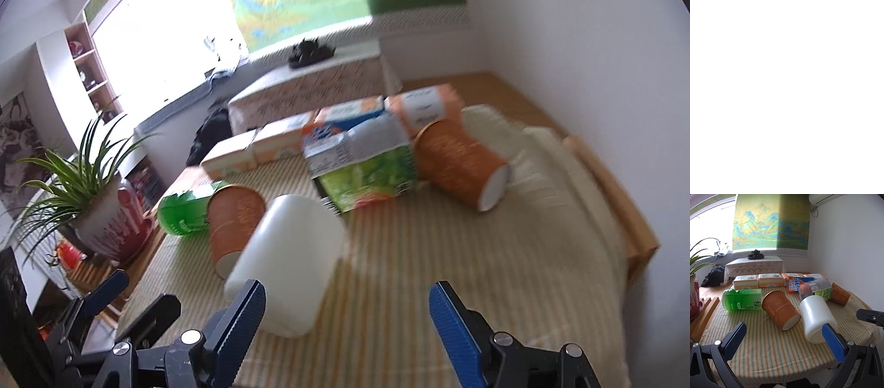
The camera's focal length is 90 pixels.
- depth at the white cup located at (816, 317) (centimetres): 16.1
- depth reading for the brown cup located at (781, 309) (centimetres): 19.4
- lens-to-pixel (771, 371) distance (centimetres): 11.4
